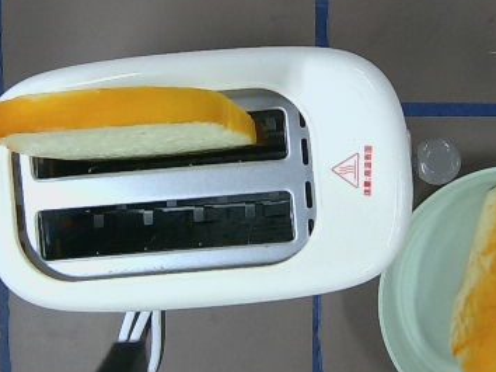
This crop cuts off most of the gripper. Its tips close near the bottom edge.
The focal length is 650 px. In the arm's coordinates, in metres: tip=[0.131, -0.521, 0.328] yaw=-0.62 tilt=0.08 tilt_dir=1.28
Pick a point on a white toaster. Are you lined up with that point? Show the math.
White toaster: at (349, 253)
Spot straight below the gripper: (326, 225)
Error right in the picture ≈ 0.011 m
Error up in the picture ≈ -0.014 m
Picture right, in the arm's axes = (cos(yaw), sin(yaw)) = (cos(-0.62), sin(-0.62)) = (0.814, -0.581)
Picture up, in the arm's axes = (-sin(yaw), cos(yaw)) = (0.581, 0.814)
Move = error right * picture right + error up * picture up = 0.011 * (0.814, -0.581) + (-0.014) * (0.581, 0.814) = (0.001, -0.018) m
New position = tip + move = (0.131, -0.521) + (0.001, -0.018) = (0.132, -0.539) m
Distance to move = sqrt(0.001^2 + (-0.018)^2) = 0.018 m
Lined up (within 0.02 m)? 0.018 < 0.02, so yes
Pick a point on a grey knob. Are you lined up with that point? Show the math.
Grey knob: at (439, 157)
Spot straight below the gripper: (326, 225)
Error right in the picture ≈ 0.060 m
Error up in the picture ≈ 0.032 m
Picture right, in the arm's axes = (cos(yaw), sin(yaw)) = (cos(-0.62), sin(-0.62)) = (0.814, -0.581)
Picture up, in the arm's axes = (-sin(yaw), cos(yaw)) = (0.581, 0.814)
Move = error right * picture right + error up * picture up = 0.060 * (0.814, -0.581) + 0.032 * (0.581, 0.814) = (0.067, -0.009) m
New position = tip + move = (0.131, -0.521) + (0.067, -0.009) = (0.198, -0.530) m
Distance to move = sqrt(0.067^2 + (-0.009)^2) = 0.068 m
Lined up (within 0.02 m)? 0.068 >= 0.02, so no
